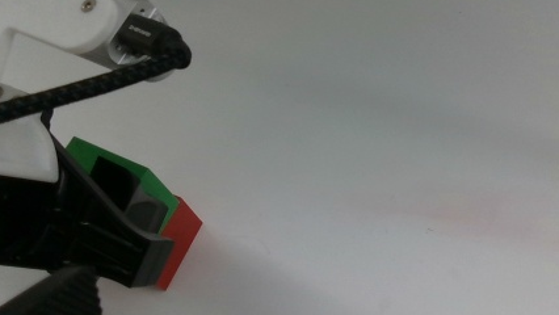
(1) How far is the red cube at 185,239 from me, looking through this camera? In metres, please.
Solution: 0.398 metres
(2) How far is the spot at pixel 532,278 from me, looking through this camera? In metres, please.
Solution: 0.364 metres
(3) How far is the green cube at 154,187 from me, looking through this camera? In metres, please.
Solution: 0.327 metres
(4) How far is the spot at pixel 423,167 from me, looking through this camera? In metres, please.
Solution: 0.405 metres
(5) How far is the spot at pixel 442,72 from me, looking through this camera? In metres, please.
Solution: 0.432 metres
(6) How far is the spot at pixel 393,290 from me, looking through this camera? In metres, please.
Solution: 0.376 metres
